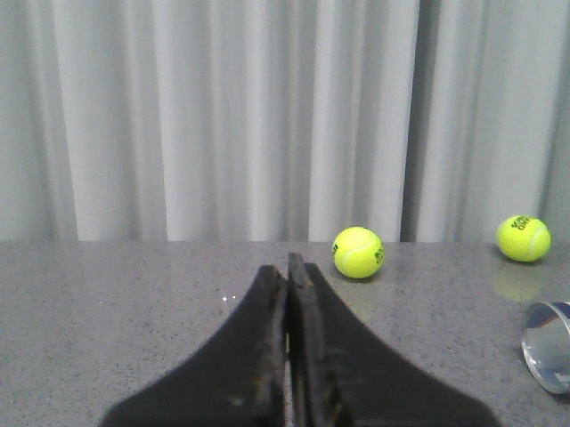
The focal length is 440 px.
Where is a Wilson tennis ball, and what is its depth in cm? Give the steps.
Pixel: (357, 248)
Edges: (332, 252), (384, 252)
Apparent size = 384 - 332 = 52 px
Real size ~ 6.6 cm
Distance = focal length * real size / apparent size = 440 * 6.6 / 52 = 55.8 cm
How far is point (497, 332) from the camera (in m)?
0.46
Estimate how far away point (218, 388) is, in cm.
6.2
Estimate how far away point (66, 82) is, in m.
0.62
